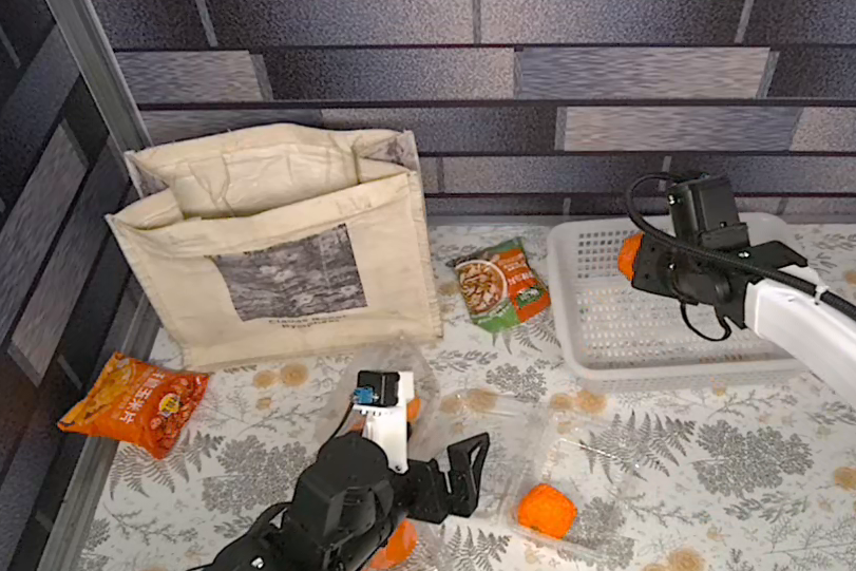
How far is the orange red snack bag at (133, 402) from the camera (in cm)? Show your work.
Real size ≈ 10.6 cm
Edge pixels: (121, 441), (145, 363)
Size in the image = √((145 - 121)² + (441 - 363)²) = 82 px
Focal length ≈ 770 px
Depth = focal length × real size / size in the image = 770 × 10.6 / 82 = 99.5 cm
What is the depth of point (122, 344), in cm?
114.4
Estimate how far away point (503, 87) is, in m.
1.097
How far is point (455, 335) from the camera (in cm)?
110.2
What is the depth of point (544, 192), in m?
1.236
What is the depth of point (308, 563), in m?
0.607
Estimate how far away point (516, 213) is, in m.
1.280
